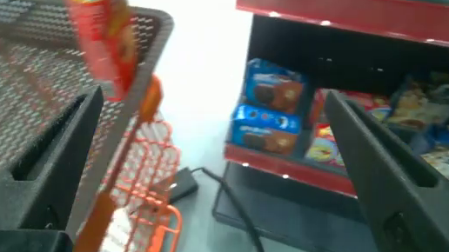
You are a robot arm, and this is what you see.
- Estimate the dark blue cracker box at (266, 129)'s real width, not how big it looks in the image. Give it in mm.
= 115
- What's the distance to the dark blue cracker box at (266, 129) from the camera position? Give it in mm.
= 505
